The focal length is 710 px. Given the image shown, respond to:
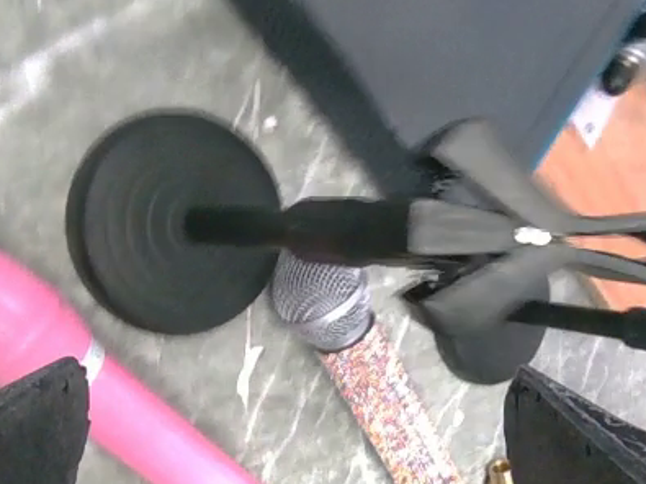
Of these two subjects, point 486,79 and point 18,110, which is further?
point 486,79

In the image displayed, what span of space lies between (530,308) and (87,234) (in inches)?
11.41

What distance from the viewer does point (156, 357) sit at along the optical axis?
13.74 inches

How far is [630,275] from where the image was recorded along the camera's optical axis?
0.17 metres

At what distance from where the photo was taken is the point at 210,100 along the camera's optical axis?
36.0 centimetres

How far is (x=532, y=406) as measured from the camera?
0.418ft

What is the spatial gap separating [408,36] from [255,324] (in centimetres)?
16.8

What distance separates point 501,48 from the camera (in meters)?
0.40

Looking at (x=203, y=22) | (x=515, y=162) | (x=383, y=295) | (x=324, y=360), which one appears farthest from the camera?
(x=383, y=295)

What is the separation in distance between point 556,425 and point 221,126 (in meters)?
0.26

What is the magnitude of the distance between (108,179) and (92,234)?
0.084 feet

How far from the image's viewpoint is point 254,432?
0.39 metres

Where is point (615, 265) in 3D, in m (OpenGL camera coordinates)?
(0.069, -0.006, -0.167)

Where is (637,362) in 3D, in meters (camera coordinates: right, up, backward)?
(0.282, -0.108, -0.625)

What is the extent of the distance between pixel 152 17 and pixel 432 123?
0.15 meters

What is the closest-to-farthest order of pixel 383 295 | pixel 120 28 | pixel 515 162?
pixel 515 162
pixel 120 28
pixel 383 295

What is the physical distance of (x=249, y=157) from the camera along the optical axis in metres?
0.36

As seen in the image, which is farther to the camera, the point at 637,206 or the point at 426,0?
the point at 637,206

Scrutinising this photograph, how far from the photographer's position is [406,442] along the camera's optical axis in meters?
0.40

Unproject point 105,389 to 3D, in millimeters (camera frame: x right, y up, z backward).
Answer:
(-92, -63, -297)

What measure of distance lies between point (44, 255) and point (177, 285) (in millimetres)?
60

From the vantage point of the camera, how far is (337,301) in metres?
0.35
